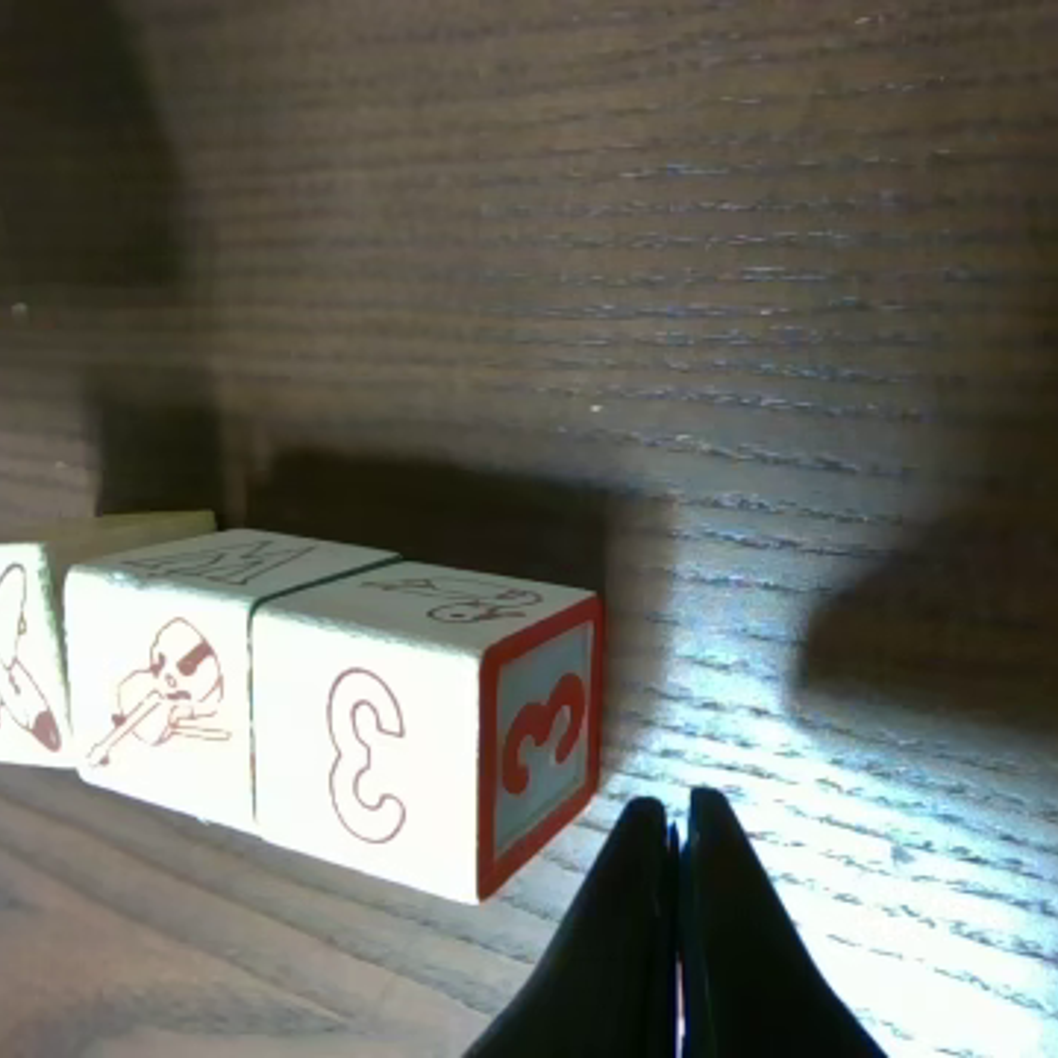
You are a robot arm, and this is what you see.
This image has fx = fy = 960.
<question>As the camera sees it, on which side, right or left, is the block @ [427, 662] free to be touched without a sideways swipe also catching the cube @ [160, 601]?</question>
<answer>right</answer>
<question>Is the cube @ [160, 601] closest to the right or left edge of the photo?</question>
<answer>left</answer>
